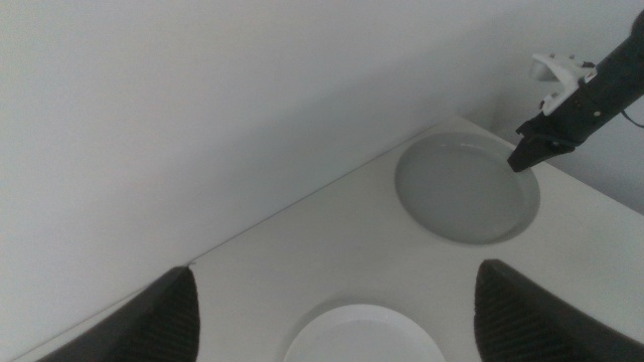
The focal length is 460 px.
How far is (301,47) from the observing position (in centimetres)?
58.5

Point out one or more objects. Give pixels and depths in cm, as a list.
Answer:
- pale white bowl [362,337]: 59.7 cm

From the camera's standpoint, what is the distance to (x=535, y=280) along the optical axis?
24.67 inches

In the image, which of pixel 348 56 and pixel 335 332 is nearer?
pixel 335 332

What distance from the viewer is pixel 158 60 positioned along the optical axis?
18.48 inches

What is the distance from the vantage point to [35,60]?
1.298ft

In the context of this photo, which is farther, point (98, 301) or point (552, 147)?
point (98, 301)

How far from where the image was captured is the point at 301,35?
57.5 centimetres

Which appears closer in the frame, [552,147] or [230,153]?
[552,147]

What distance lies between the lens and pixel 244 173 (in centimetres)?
64.7

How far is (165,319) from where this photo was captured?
0.319ft

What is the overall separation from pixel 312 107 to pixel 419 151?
28.2cm

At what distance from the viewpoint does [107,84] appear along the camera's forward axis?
1.476 ft

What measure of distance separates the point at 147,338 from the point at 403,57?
70.2 cm

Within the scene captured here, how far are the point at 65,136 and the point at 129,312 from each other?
425mm

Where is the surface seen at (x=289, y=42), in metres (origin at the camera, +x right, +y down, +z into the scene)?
(-0.040, -0.172, 0.568)

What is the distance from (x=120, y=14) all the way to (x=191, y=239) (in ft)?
1.09

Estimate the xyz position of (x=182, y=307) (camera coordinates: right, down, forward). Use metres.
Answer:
(-0.032, 0.030, 0.107)
